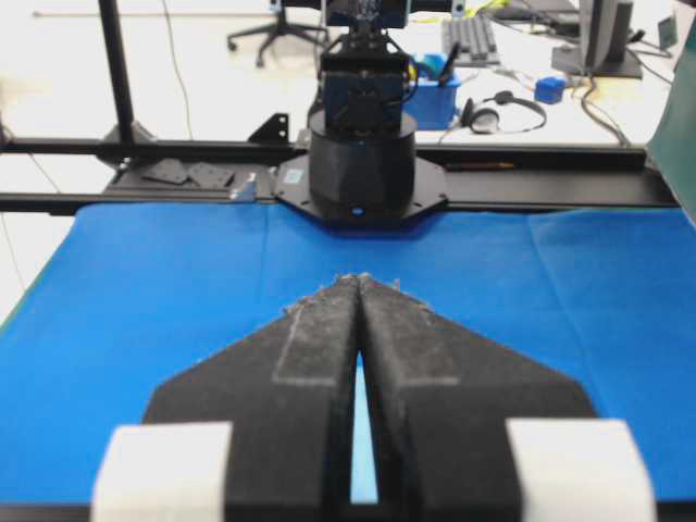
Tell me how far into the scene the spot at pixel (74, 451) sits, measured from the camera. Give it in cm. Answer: 45.2 cm.
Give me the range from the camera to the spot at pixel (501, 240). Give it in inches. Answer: 26.9 in.
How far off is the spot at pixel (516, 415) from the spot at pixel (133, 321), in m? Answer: 0.525 m.
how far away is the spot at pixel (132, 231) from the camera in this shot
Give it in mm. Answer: 694 mm.
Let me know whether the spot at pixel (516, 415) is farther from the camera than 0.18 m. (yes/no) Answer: No.
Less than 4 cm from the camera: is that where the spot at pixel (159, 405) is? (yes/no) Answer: No.
